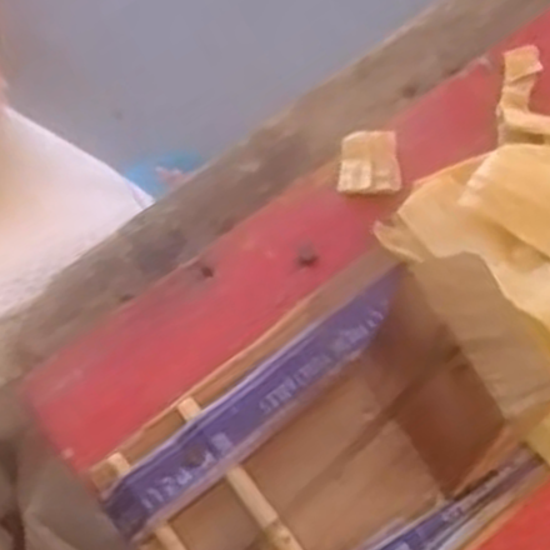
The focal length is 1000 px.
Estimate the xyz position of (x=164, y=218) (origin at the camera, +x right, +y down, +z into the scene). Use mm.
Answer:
(-38, -19, 348)

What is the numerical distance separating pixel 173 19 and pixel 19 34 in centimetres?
13.6

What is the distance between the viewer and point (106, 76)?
35.29 inches

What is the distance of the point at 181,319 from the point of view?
1.058 ft

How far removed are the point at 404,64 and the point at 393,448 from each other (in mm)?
152

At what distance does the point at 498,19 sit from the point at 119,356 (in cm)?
18.9

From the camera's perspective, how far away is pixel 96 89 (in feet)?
2.93

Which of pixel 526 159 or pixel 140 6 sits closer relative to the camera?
pixel 526 159

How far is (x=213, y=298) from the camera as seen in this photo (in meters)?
0.32

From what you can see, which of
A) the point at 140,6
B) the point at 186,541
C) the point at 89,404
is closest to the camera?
the point at 186,541

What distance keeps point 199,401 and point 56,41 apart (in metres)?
0.67

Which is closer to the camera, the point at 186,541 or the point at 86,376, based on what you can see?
the point at 186,541

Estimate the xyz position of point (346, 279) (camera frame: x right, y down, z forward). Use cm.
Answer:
(2.2, 0.1, 30.4)

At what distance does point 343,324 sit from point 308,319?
0.01 meters

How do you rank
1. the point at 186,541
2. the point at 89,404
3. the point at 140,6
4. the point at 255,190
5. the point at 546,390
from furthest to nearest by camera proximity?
1. the point at 140,6
2. the point at 255,190
3. the point at 89,404
4. the point at 186,541
5. the point at 546,390

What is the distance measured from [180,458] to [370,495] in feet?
0.18

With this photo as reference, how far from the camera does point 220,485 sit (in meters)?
0.28

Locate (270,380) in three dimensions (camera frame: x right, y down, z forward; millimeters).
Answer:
(-1, 31, 291)

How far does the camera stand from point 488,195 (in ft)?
0.95

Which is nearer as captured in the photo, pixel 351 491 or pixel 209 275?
pixel 351 491

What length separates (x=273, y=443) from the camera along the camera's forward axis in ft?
0.94

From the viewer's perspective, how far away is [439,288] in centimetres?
22.7

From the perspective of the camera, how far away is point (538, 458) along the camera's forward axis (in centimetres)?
27.8
